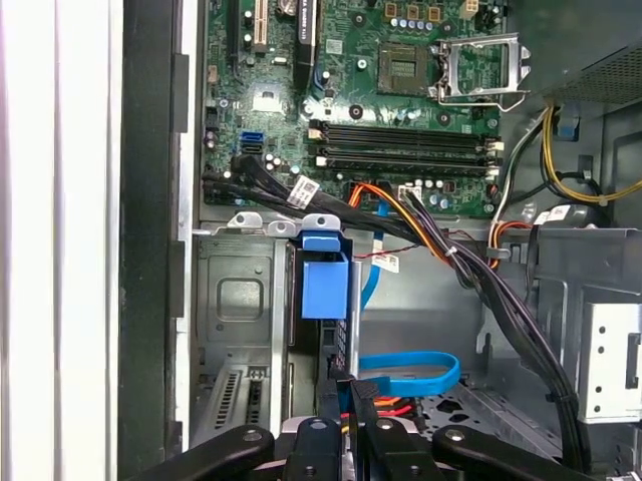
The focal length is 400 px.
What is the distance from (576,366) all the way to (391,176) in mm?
183

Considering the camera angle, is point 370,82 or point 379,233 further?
point 370,82

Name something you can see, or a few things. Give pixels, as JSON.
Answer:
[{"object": "blue cable", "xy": [423, 386]}]

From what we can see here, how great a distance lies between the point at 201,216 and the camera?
32.2 centimetres

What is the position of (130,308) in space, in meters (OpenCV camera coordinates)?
(-0.075, 0.025, 0.158)

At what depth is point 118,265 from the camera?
0.16 metres

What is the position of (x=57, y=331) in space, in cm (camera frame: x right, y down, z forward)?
(-10.0, 3.3, 15.1)

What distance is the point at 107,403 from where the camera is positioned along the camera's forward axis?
15.8cm

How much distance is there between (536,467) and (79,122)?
0.18 meters

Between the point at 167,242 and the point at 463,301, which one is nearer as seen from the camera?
the point at 167,242

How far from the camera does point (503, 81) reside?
331 mm

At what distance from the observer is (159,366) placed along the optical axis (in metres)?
0.16

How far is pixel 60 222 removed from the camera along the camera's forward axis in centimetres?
15.0

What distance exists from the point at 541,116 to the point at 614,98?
0.05 meters

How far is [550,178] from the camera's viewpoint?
316 mm

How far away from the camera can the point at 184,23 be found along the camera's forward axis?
6.39 inches

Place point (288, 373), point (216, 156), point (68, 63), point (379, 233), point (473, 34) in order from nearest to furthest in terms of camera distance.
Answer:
1. point (68, 63)
2. point (288, 373)
3. point (379, 233)
4. point (216, 156)
5. point (473, 34)

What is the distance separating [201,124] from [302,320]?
0.642ft
